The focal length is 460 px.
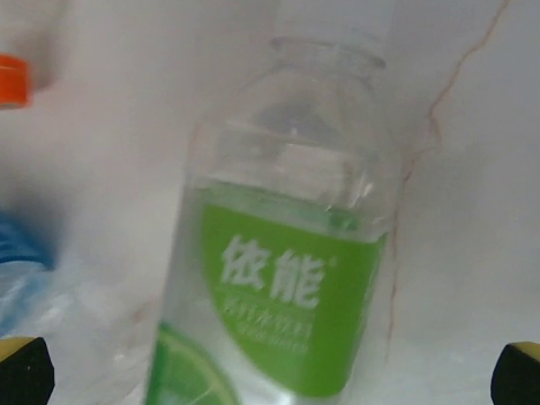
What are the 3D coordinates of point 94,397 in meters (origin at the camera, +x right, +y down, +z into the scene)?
(-0.077, 0.085, 0.197)

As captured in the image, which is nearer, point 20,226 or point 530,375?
point 530,375

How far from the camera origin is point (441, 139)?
149 millimetres

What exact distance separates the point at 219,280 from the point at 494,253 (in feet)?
0.294

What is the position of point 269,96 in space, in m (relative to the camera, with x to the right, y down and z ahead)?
(0.000, -0.029, 0.126)

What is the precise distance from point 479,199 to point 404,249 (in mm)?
29

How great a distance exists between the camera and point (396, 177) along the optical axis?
6.05 inches

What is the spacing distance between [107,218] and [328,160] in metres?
0.116

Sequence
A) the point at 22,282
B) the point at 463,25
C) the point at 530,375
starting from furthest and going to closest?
the point at 22,282 → the point at 463,25 → the point at 530,375

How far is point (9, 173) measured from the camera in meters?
0.210

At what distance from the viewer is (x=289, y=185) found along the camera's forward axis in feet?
0.366

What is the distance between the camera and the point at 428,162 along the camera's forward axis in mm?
150

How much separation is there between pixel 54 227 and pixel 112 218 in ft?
0.106

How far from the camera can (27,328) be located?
18.7 cm

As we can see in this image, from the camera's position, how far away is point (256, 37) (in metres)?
0.168

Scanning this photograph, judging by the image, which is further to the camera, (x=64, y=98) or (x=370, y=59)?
(x=64, y=98)

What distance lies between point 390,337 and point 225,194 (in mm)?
83

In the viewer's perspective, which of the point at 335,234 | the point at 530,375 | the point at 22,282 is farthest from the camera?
the point at 22,282

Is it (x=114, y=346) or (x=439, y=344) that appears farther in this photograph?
(x=114, y=346)

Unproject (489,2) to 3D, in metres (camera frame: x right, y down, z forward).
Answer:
(0.070, -0.063, 0.143)

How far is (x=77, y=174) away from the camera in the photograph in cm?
19.7

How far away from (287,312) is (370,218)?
0.100 ft

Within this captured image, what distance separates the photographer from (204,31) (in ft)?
0.574
